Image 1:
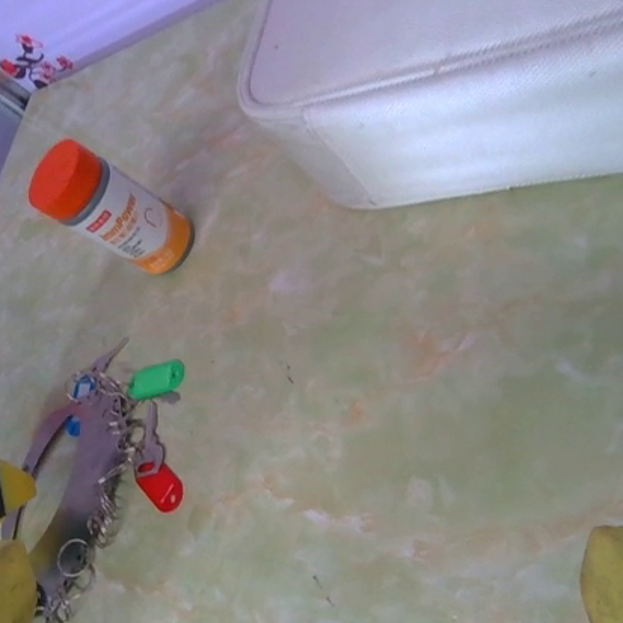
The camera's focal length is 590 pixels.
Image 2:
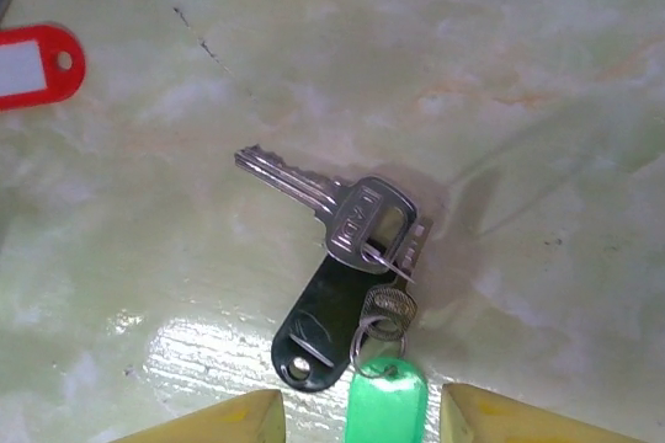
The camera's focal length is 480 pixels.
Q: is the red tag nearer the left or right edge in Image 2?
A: Left
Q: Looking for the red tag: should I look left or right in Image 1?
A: Left
